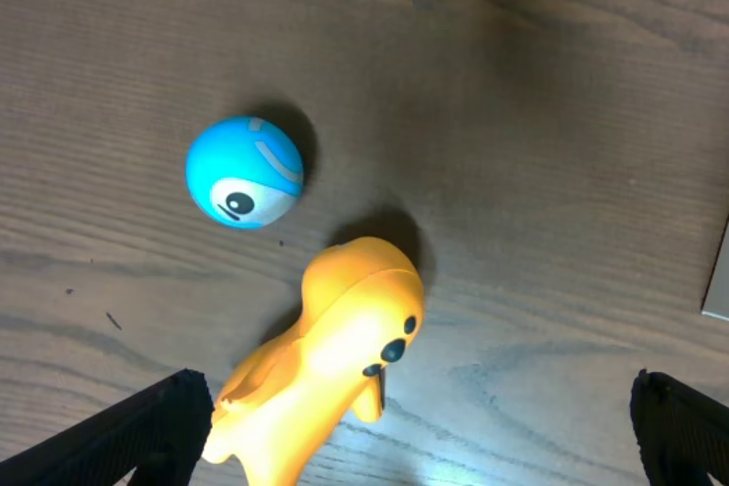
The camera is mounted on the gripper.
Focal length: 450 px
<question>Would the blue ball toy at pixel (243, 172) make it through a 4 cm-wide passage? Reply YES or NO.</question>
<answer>NO</answer>
